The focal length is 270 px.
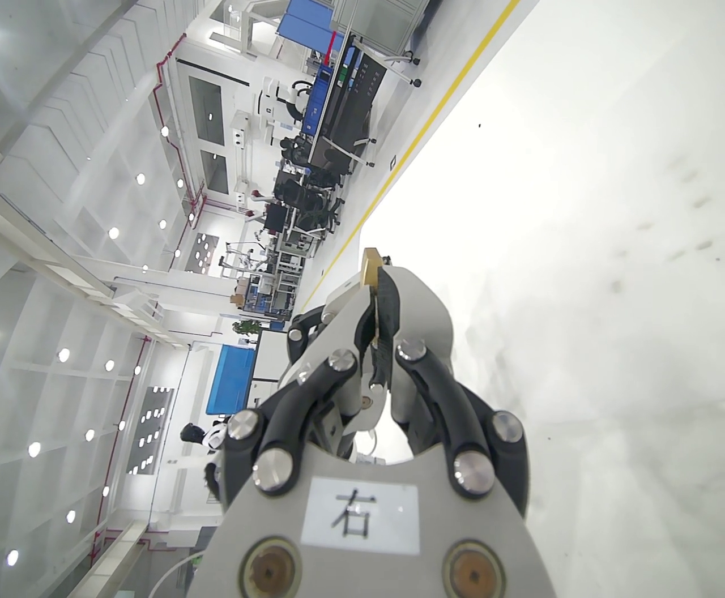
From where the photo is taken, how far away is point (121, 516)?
4.35 m

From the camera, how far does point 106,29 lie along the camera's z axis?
2957 mm

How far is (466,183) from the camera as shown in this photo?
0.35m

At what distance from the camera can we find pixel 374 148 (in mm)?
3334

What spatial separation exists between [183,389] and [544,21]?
22.657 ft

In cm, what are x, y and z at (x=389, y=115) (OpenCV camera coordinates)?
(25.8, -183.9, 303.0)

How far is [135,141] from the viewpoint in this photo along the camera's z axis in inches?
166.30

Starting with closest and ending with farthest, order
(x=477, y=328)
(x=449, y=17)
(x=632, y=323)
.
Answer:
(x=632, y=323) → (x=477, y=328) → (x=449, y=17)

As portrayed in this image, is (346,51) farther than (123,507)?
No

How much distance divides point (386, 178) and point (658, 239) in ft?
9.13

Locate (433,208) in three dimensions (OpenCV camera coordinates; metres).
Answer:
(0.101, -0.108, 0.410)

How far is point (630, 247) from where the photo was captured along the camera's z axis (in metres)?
0.17

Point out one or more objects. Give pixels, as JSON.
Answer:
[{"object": "key", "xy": [371, 263]}]

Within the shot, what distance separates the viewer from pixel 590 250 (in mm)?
200

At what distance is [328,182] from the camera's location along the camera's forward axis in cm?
457.9

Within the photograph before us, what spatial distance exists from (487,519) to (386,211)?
55.0cm

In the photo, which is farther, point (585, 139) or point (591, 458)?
point (585, 139)

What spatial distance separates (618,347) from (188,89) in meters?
7.26
